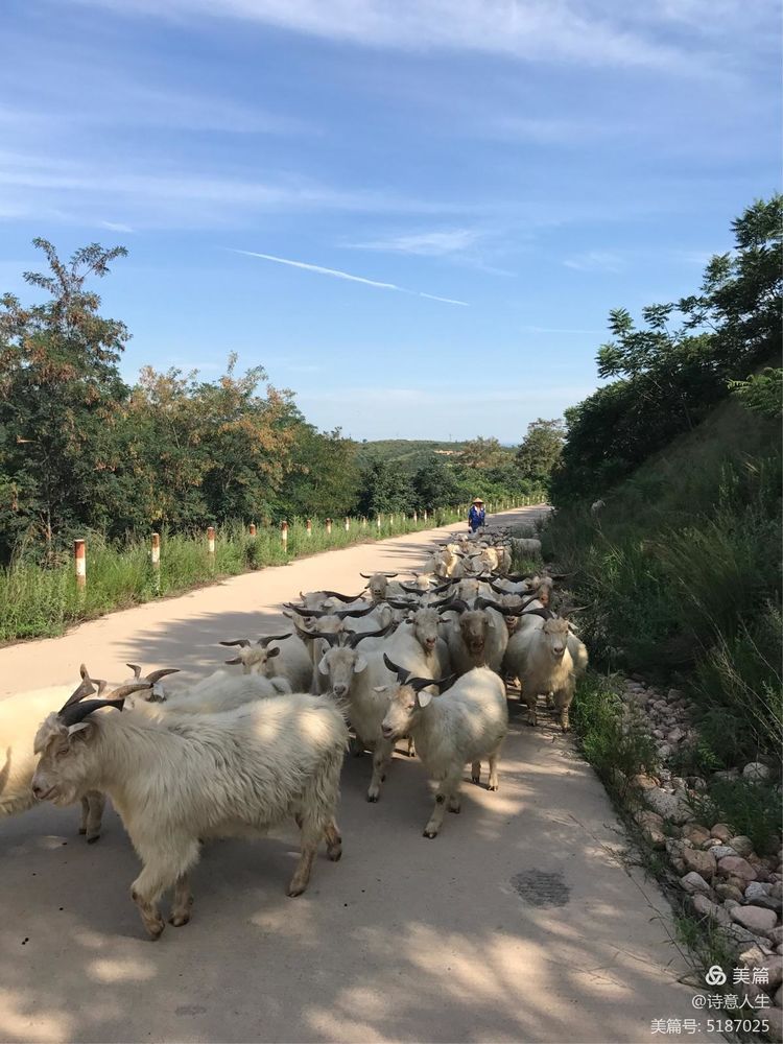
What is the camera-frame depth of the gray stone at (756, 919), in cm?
323.4
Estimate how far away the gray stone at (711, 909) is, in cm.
335.5
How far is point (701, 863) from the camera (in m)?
3.688
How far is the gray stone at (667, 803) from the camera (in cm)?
435.9
